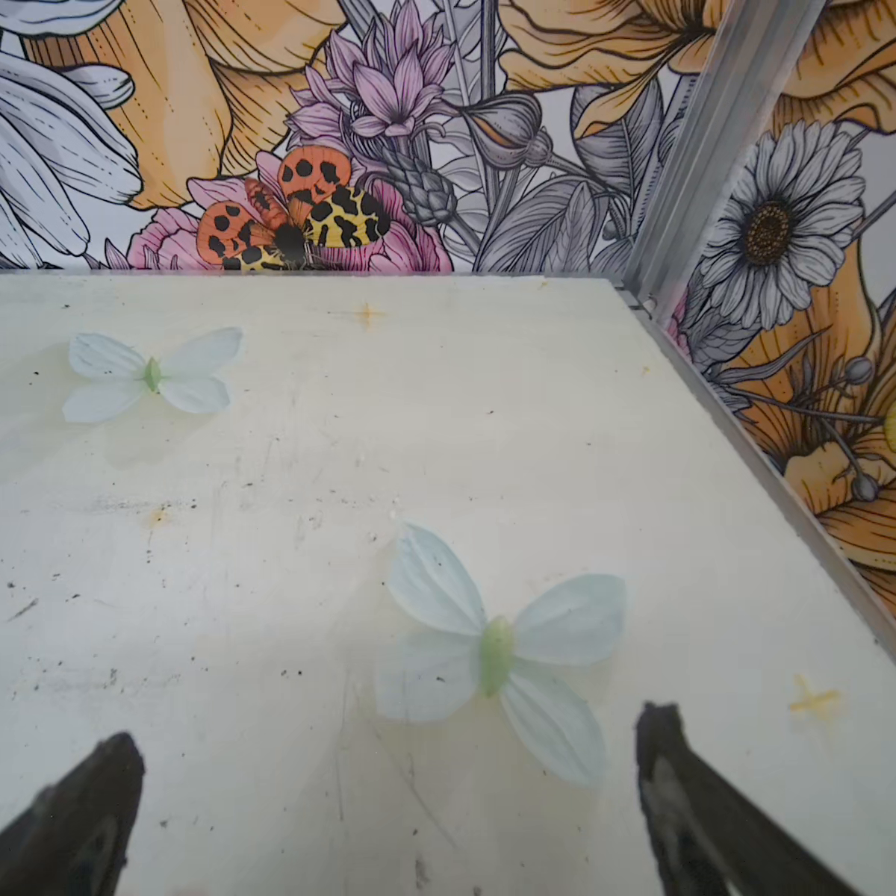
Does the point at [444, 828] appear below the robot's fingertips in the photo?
Yes
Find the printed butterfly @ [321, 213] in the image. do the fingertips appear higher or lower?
Lower
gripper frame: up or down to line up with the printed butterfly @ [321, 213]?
Up
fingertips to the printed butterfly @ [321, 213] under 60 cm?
Yes
